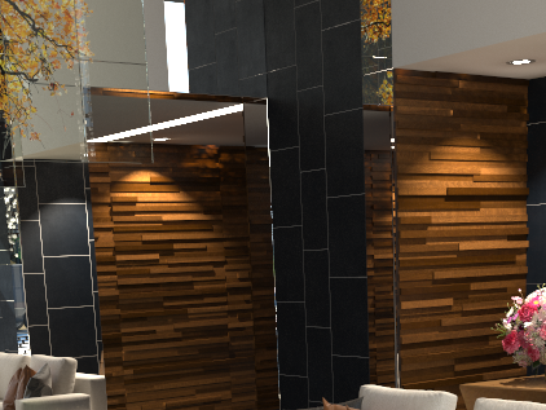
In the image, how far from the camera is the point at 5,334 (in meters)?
7.39

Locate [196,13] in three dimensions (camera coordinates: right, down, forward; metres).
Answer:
(-0.54, -1.29, 8.47)

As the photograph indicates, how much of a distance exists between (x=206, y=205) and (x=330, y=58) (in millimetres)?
3986

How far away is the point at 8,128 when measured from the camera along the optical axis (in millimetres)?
6552

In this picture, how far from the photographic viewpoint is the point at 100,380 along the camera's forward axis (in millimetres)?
7773

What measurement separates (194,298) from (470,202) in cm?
439

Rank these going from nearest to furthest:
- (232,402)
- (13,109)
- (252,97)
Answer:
(13,109) < (252,97) < (232,402)

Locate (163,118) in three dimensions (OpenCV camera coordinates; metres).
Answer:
(-0.90, -0.68, 9.72)

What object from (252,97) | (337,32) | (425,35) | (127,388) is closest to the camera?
(425,35)

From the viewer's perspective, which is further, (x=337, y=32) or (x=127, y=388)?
(x=127, y=388)

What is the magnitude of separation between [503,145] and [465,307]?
118cm

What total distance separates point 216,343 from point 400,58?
502cm

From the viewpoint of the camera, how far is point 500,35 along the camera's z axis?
6990mm

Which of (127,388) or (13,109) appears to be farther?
(127,388)

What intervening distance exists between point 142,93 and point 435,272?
7.59 feet

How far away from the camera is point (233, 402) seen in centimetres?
1196

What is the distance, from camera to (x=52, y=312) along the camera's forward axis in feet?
24.9

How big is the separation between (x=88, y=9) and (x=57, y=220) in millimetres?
1462

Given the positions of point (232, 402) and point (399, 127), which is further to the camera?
point (232, 402)

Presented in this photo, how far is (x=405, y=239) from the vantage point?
304 inches

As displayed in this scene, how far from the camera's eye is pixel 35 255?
757cm

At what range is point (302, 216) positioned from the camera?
8.48m

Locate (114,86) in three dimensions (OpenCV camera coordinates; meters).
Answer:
(-0.93, -0.66, 6.98)
